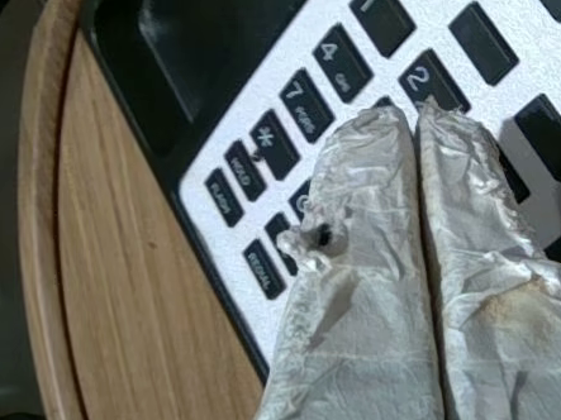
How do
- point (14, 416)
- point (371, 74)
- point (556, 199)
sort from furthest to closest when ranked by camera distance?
point (14, 416)
point (371, 74)
point (556, 199)

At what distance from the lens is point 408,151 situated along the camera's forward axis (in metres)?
0.105

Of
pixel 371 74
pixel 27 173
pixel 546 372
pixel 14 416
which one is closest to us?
pixel 546 372

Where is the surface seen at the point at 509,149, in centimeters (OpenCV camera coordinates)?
(4.2, -1.1, 14.7)

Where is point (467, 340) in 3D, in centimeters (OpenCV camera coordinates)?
(1.9, 1.3, 8.1)

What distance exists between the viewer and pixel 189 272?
0.278 meters

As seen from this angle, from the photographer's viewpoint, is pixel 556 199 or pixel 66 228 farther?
pixel 66 228

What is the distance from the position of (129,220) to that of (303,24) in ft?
0.456

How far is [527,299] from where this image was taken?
3.35 inches

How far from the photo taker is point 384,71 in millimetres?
166

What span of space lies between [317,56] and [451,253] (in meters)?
0.096

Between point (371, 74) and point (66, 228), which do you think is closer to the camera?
point (371, 74)

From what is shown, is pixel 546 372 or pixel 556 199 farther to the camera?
pixel 556 199

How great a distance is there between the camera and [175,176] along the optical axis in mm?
229

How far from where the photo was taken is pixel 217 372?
0.275 m

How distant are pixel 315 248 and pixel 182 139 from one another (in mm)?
136

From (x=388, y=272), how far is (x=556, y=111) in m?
0.067

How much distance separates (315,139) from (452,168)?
0.277 ft

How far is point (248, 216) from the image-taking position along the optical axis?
0.208 m

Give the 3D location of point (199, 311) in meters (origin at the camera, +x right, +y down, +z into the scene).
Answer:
(-0.027, 0.034, 0.277)

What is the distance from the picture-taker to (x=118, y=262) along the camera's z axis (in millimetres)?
306

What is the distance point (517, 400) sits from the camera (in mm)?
76

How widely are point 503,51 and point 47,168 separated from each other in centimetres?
22.6
